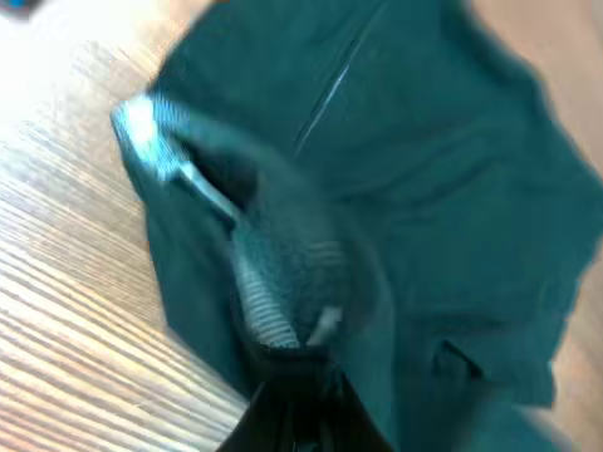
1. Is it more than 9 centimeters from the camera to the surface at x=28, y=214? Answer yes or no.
yes
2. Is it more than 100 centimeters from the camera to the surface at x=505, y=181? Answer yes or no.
no
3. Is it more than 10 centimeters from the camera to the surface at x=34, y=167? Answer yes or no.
yes
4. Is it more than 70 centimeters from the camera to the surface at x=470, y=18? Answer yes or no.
no
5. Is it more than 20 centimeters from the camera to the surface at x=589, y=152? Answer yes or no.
yes
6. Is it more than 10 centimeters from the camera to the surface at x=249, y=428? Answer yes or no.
no
